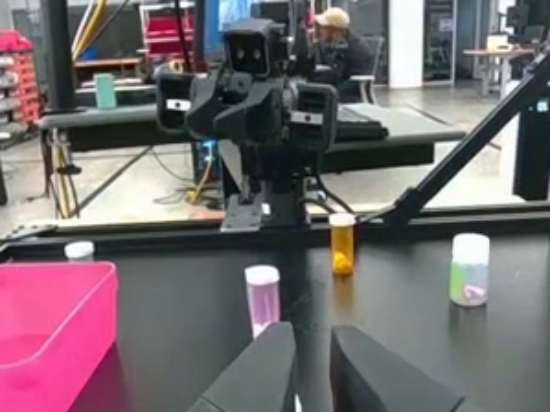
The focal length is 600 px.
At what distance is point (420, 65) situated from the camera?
325.3 centimetres

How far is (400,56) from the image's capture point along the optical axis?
126.94 inches

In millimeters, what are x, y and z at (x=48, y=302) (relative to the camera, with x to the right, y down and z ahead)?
(-196, 84, 504)

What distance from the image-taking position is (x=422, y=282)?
1.956ft

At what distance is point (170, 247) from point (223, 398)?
635 millimetres

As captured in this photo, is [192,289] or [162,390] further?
[192,289]

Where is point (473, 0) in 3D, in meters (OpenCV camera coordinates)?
(1.071, -1.102, 3.311)

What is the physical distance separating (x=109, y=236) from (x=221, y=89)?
0.973 feet

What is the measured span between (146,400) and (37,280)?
0.513ft

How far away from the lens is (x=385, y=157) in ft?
2.50

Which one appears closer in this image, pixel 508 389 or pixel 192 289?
pixel 508 389

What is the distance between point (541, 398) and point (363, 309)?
0.571 ft

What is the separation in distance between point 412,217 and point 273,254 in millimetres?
182

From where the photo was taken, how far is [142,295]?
58.4 cm

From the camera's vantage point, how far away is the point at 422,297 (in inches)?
22.32

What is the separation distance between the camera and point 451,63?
10.873 feet

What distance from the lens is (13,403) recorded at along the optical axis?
1.214 ft

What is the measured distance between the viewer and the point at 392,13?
10.371 ft

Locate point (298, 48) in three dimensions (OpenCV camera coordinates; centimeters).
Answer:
(2.2, -14.7, 57.2)

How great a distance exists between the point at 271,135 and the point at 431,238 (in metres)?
0.27
